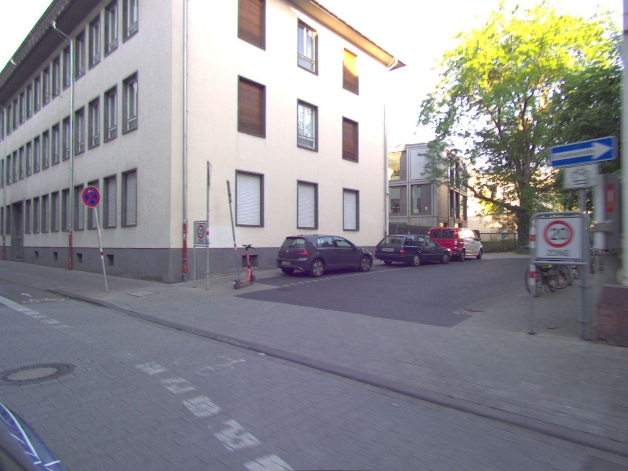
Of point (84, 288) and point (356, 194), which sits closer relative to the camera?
point (84, 288)

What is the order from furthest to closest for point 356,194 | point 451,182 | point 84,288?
point 451,182 → point 356,194 → point 84,288

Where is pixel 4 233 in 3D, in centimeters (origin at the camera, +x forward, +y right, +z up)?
(2903, -2210, 12)

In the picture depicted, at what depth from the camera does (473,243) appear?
2267 centimetres

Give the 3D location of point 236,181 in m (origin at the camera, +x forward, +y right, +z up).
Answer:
(14.65, -2.86, 1.94)

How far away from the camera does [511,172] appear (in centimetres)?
3613

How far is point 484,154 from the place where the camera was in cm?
3416

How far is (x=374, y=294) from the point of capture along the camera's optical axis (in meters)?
9.64

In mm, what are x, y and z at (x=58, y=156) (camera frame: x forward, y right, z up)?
(21482, -13587, 4130)

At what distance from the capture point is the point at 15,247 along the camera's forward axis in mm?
27807

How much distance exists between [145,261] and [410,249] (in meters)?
10.7

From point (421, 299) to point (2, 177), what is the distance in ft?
112

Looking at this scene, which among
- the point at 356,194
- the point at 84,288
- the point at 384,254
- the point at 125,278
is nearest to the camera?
the point at 84,288

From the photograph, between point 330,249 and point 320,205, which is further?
point 320,205

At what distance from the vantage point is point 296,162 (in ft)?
55.5

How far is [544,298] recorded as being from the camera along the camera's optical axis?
8242 millimetres

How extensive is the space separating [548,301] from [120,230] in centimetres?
1441

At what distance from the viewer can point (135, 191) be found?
14.7m

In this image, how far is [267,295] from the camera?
33.7 ft

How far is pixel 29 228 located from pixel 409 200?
30.4 m

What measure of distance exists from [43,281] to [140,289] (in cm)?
690

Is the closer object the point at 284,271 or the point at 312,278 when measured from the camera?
the point at 312,278

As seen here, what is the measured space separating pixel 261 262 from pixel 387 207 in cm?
963
